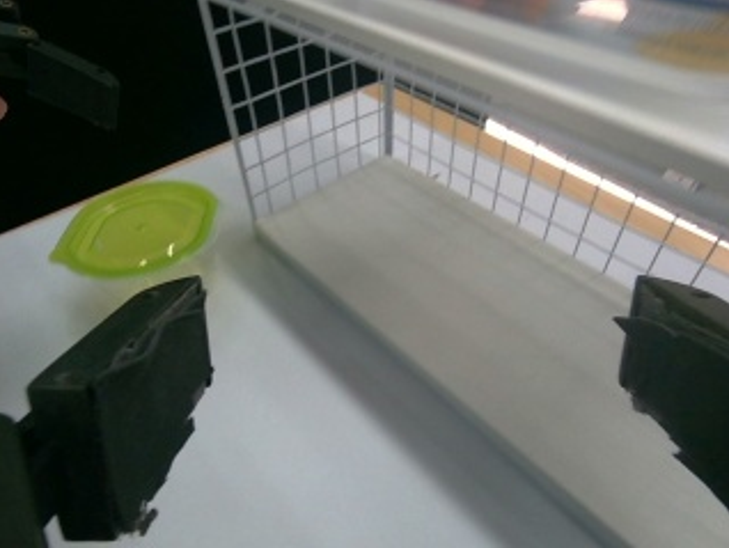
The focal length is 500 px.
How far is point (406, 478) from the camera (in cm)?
27.3
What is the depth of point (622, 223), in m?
0.415
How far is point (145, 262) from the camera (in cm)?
32.9
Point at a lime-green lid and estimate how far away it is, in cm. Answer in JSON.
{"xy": [134, 228], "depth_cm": 35.4}
